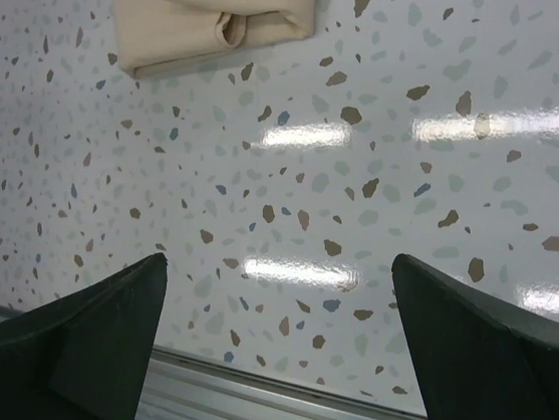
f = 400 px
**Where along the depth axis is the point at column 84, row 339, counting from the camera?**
About 8.7 cm from the camera.

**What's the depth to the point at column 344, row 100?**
I'd estimate 37.2 cm.

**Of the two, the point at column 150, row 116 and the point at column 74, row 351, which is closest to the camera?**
The point at column 74, row 351, I think.

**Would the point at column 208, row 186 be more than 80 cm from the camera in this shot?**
nope

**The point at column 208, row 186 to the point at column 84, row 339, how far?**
~36.9 cm

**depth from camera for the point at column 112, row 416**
Somewhere near 10.2 cm.

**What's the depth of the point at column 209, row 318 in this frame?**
46.1 cm.

